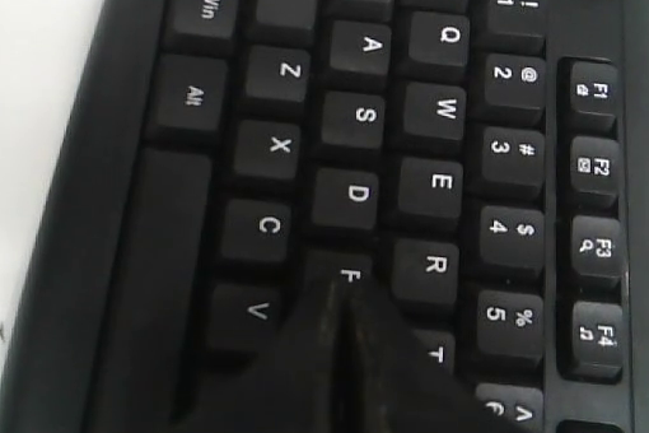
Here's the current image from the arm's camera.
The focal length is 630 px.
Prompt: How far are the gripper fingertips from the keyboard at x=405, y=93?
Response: 6.5 cm

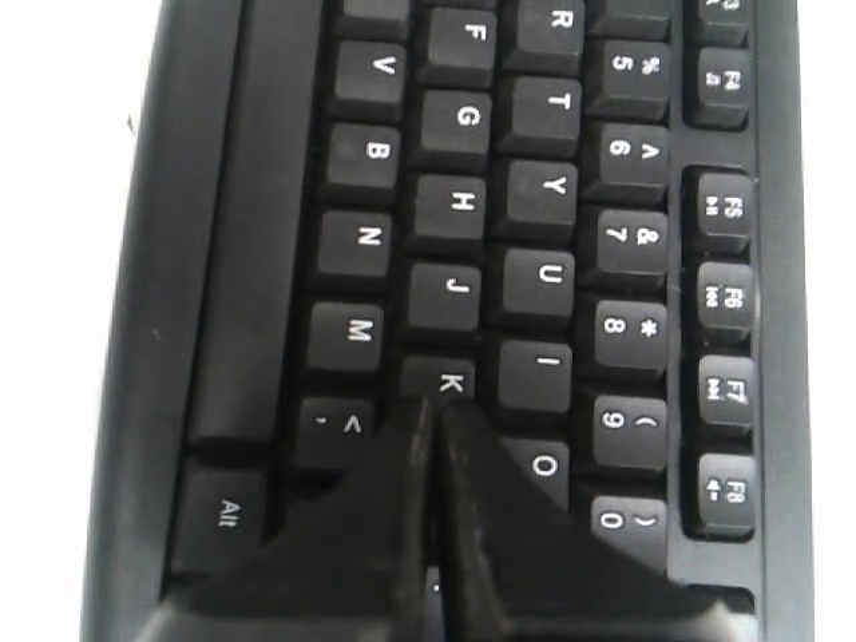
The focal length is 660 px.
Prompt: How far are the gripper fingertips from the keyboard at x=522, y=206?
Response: 5.8 cm

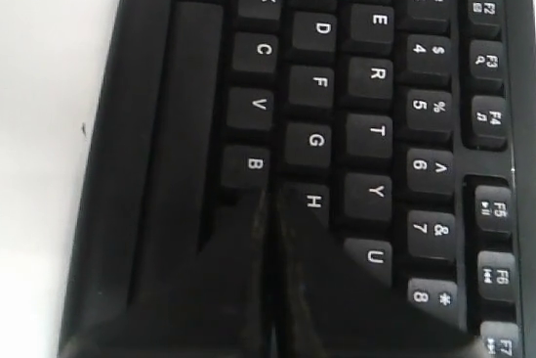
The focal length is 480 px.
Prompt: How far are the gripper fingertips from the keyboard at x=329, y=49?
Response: 7.1 cm

